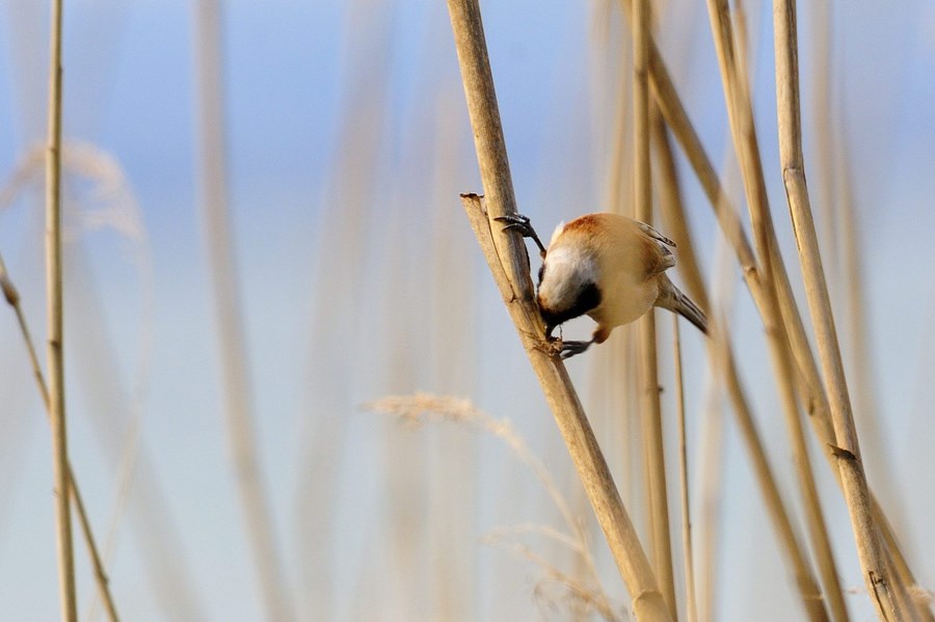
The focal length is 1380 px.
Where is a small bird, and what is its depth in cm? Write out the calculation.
Pixel: (605, 274)
Edges: (497, 218), (706, 318)
Apparent size = √((706 − 497)² + (318 − 218)²) = 232 px
Physical size ≈ 8.2 cm
Depth = focal length × physical size ÷ apparent size = 1380 × 8.2 ÷ 232 = 48.8 cm
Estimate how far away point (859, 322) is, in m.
0.593
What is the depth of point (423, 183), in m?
0.676
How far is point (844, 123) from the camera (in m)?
0.585
